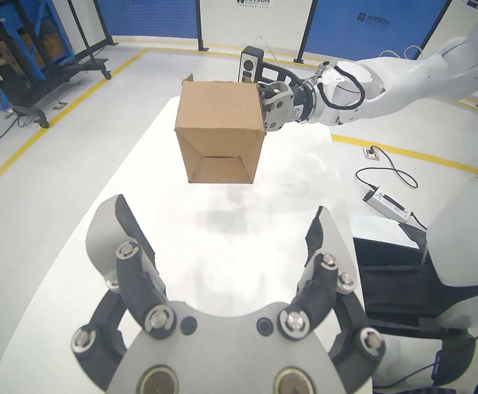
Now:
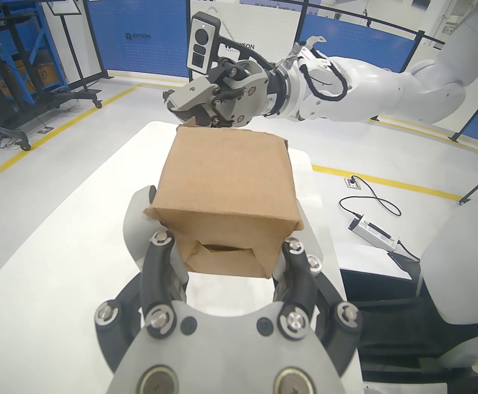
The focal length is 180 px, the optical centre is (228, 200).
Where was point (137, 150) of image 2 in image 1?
[165, 128]
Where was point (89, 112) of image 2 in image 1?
[99, 84]
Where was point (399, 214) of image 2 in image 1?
[415, 186]
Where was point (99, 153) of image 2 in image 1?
[116, 127]
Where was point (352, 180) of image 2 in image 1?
[371, 151]
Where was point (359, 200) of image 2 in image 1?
[376, 172]
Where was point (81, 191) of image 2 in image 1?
[124, 169]
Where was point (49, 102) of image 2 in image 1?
[59, 76]
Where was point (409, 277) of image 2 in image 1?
[417, 247]
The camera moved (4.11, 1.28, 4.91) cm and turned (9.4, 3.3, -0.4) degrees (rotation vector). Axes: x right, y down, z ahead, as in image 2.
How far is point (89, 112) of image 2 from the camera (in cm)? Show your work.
Same point in image 1: (99, 84)
Lens distortion: too large to triangulate
Estimated depth ≈ 198.1 cm
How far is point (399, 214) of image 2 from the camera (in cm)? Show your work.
Same point in image 1: (415, 186)
Lens distortion: too large to triangulate
Estimated depth ≈ 133.4 cm
